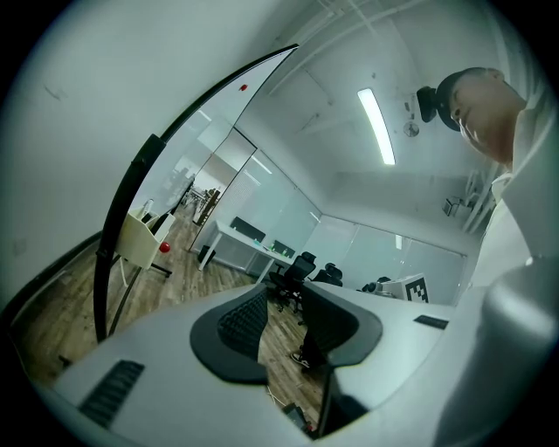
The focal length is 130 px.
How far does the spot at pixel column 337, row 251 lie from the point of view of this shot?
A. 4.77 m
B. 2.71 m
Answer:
B
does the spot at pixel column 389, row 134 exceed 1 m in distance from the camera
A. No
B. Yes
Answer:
B
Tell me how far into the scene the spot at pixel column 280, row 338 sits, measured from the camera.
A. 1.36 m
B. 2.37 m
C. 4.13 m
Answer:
A
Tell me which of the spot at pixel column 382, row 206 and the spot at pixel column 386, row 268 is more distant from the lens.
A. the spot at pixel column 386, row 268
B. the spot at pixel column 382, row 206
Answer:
B
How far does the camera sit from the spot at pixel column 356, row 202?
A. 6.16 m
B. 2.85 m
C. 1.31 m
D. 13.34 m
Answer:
B
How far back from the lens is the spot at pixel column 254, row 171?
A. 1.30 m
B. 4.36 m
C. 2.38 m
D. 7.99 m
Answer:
C
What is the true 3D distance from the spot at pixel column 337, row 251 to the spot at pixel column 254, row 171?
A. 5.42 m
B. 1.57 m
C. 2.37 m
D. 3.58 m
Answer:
C
